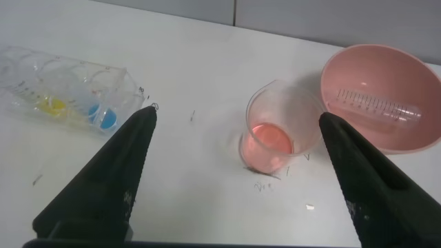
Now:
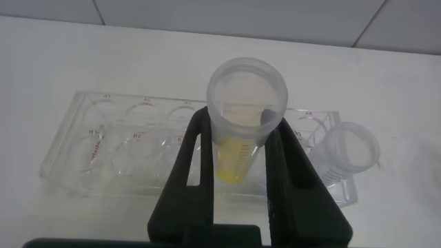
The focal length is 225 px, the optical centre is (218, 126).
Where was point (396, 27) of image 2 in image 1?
[257, 9]
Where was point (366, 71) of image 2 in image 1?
[230, 47]
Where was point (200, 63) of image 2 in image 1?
[100, 29]
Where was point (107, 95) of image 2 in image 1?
[27, 47]
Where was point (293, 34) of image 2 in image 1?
[178, 10]
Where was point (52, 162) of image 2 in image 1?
out of view
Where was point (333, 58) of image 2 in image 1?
[208, 33]
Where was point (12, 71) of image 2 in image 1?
out of view
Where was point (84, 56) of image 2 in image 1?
[21, 16]
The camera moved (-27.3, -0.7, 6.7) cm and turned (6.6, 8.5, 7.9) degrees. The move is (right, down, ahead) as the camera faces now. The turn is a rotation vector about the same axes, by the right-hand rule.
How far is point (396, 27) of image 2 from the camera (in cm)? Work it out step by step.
Same point in image 1: (257, 9)
Lens distortion: small
Without the rotation = (257, 9) rotated by (-6.6, -8.5, -7.9) degrees = (209, 39)
Disparity in x = 209 - 396 = -187 px
Pixels from centre = 209 - 218 = -9 px
Depth = (focal length * move right - pixels from centre * move ahead) / disparity = (225 * (-27.3) - (-9) * 6.7) / (-187) = (-6142.5 - (-60.3)) / (-187) = -6082.2 / (-187) = 32.5 cm
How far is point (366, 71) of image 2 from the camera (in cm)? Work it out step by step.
Same point in image 1: (230, 47)
Lens distortion: small
Without the rotation = (230, 47) rotated by (-6.6, -8.5, -7.9) degrees = (188, 76)
Disparity in x = 188 - 366 = -178 px
Pixels from centre = 188 - 218 = -30 px
Depth = (focal length * move right - pixels from centre * move ahead) / disparity = (225 * (-27.3) - (-30) * 6.7) / (-178) = (-6142.5 - (-201)) / (-178) = -5941.5 / (-178) = 33.4 cm
